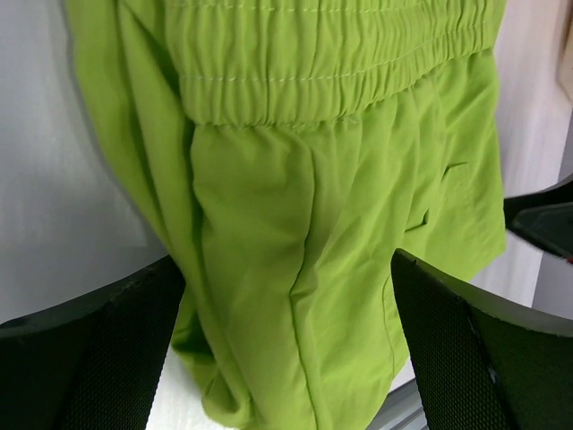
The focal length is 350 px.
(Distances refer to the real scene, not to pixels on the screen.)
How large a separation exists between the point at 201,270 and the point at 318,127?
0.225 ft

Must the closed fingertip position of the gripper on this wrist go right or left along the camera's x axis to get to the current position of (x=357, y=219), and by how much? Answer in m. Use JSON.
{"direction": "right", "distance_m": 0.040}

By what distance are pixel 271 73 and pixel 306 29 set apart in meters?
0.018

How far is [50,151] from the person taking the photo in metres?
0.106

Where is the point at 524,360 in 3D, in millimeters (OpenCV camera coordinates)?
(46, 29, 64)

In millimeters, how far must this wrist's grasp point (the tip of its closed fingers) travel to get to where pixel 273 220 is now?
26

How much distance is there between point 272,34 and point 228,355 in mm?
119

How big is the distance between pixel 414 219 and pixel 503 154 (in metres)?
0.254

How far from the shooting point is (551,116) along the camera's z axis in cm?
52.4

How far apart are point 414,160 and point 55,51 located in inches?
6.45

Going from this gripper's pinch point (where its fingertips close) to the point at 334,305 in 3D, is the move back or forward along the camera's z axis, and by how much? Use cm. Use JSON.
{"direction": "forward", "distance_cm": 3.4}

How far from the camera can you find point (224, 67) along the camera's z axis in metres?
0.109

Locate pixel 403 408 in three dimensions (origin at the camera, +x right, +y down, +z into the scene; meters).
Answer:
(0.118, 0.192, 0.331)

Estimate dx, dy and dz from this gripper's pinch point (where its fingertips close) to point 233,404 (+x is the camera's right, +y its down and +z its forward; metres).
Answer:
(-0.019, 0.066, 0.001)

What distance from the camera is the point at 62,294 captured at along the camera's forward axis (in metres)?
0.114

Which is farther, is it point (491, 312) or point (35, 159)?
point (35, 159)

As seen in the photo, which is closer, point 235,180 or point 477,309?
point 477,309

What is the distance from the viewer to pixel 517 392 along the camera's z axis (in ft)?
0.220

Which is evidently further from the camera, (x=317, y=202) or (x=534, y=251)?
(x=534, y=251)

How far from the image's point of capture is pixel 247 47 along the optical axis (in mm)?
107

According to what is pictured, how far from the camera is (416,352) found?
120 millimetres

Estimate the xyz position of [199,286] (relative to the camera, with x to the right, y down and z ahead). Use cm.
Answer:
(-3.1, 2.8, 13.2)

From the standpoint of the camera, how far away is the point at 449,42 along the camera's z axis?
0.669 feet

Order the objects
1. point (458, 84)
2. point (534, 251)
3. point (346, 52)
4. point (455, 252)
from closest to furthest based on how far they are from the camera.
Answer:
point (346, 52) → point (458, 84) → point (455, 252) → point (534, 251)

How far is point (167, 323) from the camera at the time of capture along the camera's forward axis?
0.133 m

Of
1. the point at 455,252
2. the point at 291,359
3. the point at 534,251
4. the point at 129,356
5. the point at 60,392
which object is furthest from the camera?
the point at 534,251

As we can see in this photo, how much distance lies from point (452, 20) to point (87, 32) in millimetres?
190
